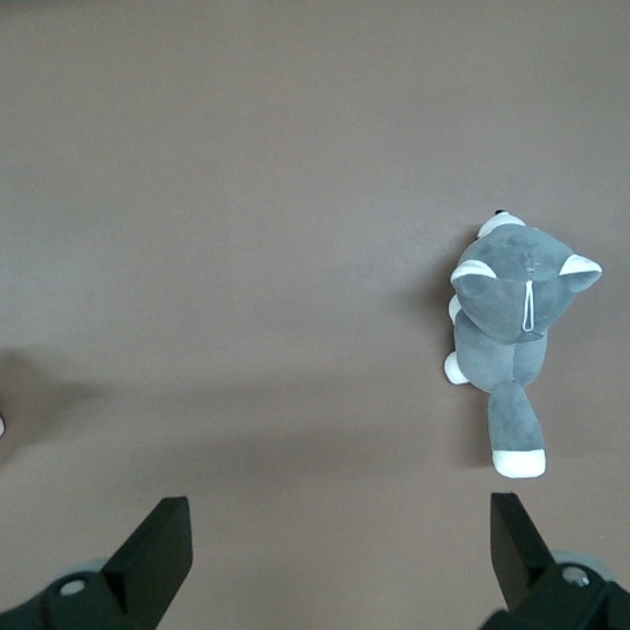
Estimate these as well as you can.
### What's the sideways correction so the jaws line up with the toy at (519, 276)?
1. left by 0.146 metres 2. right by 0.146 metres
2

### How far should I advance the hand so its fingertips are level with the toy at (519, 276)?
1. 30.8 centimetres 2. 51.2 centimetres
1

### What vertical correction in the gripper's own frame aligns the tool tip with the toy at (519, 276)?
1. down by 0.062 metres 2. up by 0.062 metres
2

